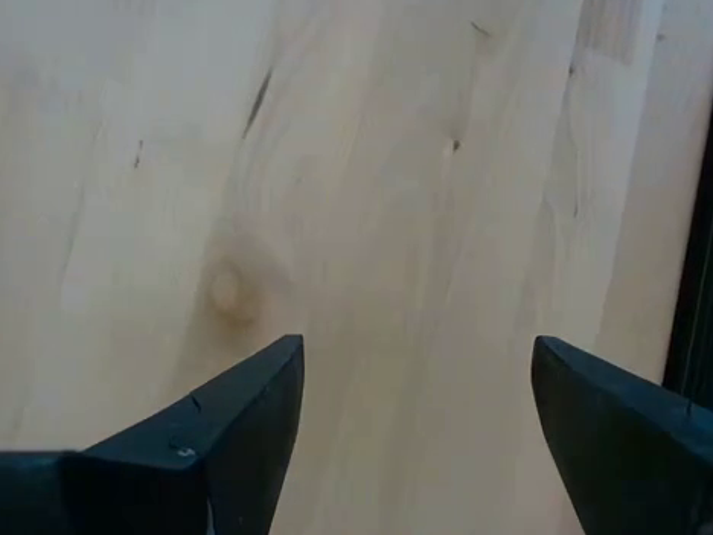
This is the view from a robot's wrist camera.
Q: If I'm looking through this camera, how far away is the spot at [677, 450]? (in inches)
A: It's roughly 2.4in from the lens.
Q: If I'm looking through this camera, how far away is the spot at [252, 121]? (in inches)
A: It's roughly 8.0in from the lens.
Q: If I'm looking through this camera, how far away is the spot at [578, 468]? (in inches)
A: It's roughly 2.9in from the lens.
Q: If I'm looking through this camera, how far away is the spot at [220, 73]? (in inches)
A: It's roughly 7.8in from the lens.
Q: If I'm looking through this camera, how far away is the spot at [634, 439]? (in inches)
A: It's roughly 2.4in from the lens.
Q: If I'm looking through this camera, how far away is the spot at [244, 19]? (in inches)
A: It's roughly 7.9in from the lens.
